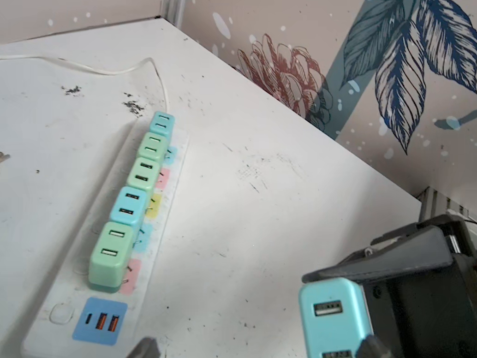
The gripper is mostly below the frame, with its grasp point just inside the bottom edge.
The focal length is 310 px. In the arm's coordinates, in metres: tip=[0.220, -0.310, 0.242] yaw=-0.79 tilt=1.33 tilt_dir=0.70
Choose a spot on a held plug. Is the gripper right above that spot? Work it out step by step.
Held plug: pixel (330, 334)
Going straight down, the gripper lands: below the image
Offset right in the image: about 0.042 m
Offset up in the image: about 0.019 m
Image right, in the arm's axes = (cos(yaw), sin(yaw)) = (cos(-0.79), sin(-0.79)) = (0.704, -0.710)
Image up, in the arm's axes = (-sin(yaw), cos(yaw)) = (0.710, 0.704)
Move = offset right * image right + offset up * image up = 0.042 * (0.704, -0.710) + 0.019 * (0.710, 0.704) = (0.043, -0.016) m
New position = tip + move = (0.220, -0.310) + (0.043, -0.016) = (0.263, -0.326) m
Distance to move = sqrt(0.043^2 + (-0.016)^2) = 0.046 m
Lined up (within 0.02 m)? 0.046 >= 0.02, so no
